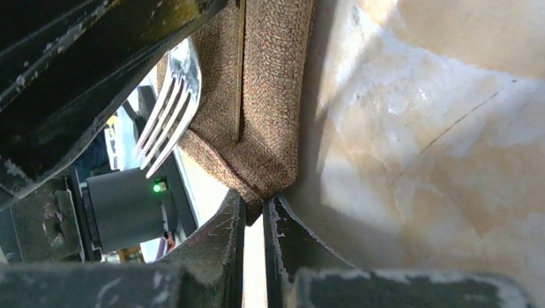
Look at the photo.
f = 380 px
Query: If you measured from the camera, how much farther would point 160,174 be than point 207,12?
Result: 19.2 cm
Query: How far does the camera sit from point 33,83?
Result: 8.6 cm
Query: Straight-line distance, point 99,180 to point 72,91?
Result: 22.1 cm
Query: Compared with point 244,80, is point 99,180 closer to the camera?
Result: no
Query: what is distance between point 33,83 and point 244,80
Result: 6.0 cm
